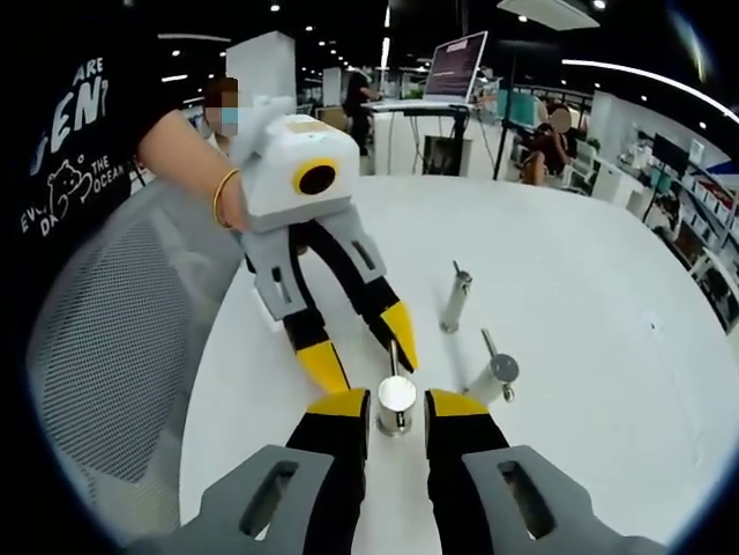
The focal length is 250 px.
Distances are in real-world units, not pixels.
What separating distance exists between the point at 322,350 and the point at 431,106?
0.598 metres

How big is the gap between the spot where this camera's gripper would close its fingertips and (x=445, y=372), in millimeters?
76

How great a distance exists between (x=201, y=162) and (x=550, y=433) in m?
0.403

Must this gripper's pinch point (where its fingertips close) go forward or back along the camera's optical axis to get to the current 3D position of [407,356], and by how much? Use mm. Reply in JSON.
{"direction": "forward", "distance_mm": 29}

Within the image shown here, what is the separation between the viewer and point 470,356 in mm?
196

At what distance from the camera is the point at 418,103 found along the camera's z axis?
1.574 feet

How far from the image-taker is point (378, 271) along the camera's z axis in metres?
0.168

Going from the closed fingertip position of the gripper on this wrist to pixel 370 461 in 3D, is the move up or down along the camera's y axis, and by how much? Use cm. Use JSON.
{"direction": "down", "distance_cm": 6.0}

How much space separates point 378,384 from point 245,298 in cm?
17.4

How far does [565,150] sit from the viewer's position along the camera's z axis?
1.654 meters

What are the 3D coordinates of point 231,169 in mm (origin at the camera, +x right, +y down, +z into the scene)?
(-136, -100, 168)

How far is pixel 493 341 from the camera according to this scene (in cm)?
20.7

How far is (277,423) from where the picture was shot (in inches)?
5.91

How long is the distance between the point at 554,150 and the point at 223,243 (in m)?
2.514

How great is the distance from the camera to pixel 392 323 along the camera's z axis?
15.6 centimetres

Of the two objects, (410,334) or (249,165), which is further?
(410,334)

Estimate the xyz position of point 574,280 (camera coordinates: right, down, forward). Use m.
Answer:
(0.265, -0.003, 0.268)

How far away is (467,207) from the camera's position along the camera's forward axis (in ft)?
1.326

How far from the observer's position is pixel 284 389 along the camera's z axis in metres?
0.172

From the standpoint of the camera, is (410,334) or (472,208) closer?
(410,334)

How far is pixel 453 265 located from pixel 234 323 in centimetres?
25.4

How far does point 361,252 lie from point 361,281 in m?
0.023

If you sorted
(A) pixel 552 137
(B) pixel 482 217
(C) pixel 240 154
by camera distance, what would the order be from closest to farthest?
(C) pixel 240 154, (B) pixel 482 217, (A) pixel 552 137

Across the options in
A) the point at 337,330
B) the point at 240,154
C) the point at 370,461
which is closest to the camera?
the point at 240,154

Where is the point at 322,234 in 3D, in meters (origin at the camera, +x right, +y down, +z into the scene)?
(-0.044, -0.034, 0.168)

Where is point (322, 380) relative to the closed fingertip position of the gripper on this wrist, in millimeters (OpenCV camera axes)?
(-39, -7, 2)

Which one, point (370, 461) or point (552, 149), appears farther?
point (552, 149)
